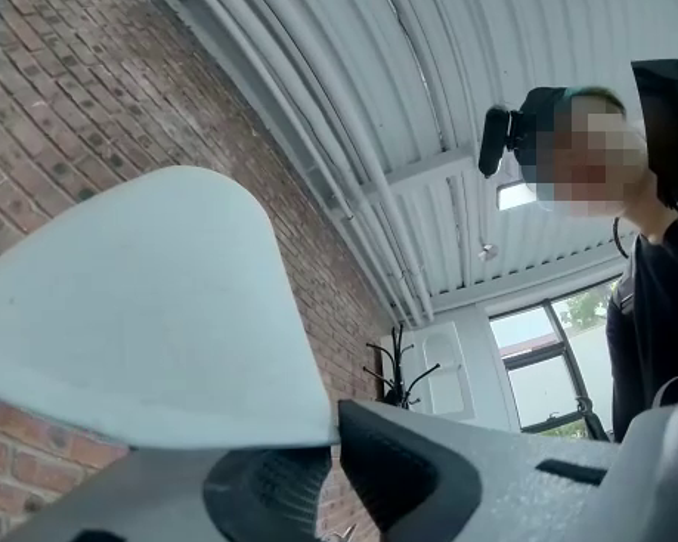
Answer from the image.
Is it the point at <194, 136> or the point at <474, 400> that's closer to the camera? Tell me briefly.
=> That would be the point at <194, 136>.
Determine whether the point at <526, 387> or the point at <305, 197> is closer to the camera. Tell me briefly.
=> The point at <305, 197> sits closer.
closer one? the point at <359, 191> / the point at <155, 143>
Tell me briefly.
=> The point at <155, 143> is the nearer one.
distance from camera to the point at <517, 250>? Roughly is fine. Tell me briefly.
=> It's roughly 7 feet from the lens.
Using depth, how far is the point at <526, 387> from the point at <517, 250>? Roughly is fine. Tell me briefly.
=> approx 5 feet
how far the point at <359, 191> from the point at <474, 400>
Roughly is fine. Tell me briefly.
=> My estimate is 8 feet.
